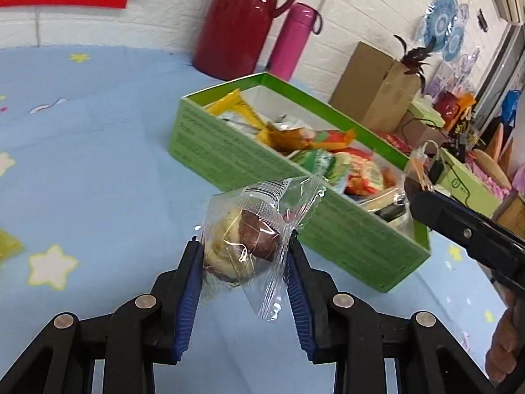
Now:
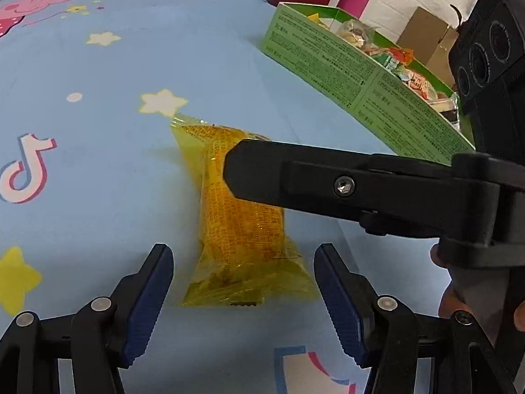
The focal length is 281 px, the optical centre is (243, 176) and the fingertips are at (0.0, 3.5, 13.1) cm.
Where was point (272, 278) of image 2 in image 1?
out of view
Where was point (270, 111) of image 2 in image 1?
[172, 247]
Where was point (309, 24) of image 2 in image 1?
[217, 125]
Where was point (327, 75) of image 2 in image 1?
[243, 183]
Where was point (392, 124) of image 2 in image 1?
[324, 234]
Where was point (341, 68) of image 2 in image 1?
[259, 176]
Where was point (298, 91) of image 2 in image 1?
[209, 208]
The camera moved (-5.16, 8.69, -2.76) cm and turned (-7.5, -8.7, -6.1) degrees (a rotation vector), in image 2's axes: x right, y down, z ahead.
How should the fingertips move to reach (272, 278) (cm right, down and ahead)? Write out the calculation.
In image 1: out of view, so can't triangulate
Depth by eye ~ 13.0 cm
Right of the camera ~ 1.4 cm
Down from the camera ~ 5.0 cm
From the fingertips = (right, down, depth) - fingertips = (1.4, 5.0, 13.0) - (0.0, 3.5, 13.1) = (1.4, 1.5, -0.1) cm
Would closing now pinch that exact spot? maybe
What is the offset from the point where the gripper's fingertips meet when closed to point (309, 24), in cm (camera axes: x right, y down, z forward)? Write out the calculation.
In image 1: (217, 125)
Lens distortion: too large to triangulate
Depth by eye ~ 26.8 cm
Right of the camera ~ 7.1 cm
Down from the camera ~ -16.5 cm
From the fingertips = (right, down, depth) - fingertips = (7.1, -16.5, 26.8) - (0.0, 3.5, 13.1) = (7.1, -20.0, 13.7) cm
Would closing now pinch that exact spot? no
